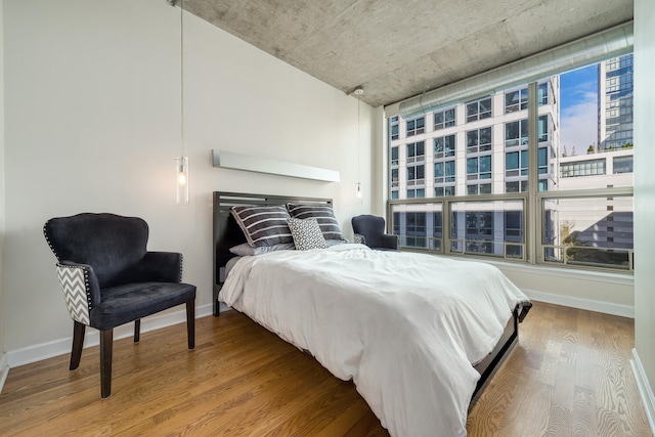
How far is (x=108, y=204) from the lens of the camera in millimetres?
2129

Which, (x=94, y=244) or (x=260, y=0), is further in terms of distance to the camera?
(x=260, y=0)

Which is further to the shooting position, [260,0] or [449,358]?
[260,0]

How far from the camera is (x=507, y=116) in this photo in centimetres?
355

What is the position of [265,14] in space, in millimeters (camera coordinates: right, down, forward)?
(-603, -1984, 2559)

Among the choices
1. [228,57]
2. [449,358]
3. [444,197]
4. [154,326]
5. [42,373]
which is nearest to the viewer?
[449,358]

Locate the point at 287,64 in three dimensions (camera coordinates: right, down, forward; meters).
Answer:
(-0.52, -1.98, 3.38)

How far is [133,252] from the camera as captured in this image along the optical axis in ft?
6.66

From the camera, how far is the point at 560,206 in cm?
318

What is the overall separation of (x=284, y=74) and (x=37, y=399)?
11.7ft

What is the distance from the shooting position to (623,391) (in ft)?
4.92

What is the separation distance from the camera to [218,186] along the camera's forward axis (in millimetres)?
2775

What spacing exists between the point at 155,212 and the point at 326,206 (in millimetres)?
1853

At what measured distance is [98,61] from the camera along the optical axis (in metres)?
2.08

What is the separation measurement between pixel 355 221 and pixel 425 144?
1.78 metres

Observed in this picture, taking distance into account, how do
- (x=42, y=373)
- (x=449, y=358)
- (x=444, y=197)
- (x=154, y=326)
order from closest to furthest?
(x=449, y=358), (x=42, y=373), (x=154, y=326), (x=444, y=197)

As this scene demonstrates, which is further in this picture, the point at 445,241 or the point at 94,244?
the point at 445,241

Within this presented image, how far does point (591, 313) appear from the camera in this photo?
106 inches

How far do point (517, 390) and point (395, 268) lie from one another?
3.13 feet

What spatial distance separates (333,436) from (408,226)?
12.4 ft

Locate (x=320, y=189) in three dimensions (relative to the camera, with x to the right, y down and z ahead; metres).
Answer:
(-0.10, -0.42, 3.85)

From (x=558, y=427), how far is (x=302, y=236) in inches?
82.1

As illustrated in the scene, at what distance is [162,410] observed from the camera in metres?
1.34
